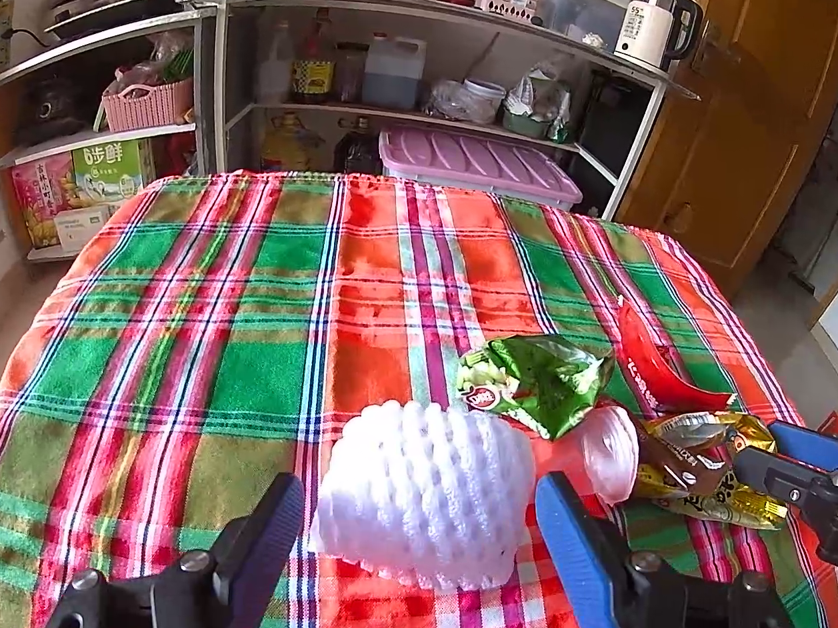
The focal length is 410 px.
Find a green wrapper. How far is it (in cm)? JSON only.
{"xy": [544, 383], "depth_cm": 15.1}
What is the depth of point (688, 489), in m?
0.140
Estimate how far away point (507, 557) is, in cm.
11.9
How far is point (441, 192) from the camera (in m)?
0.325
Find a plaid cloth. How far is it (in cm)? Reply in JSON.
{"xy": [207, 349], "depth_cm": 18.7}
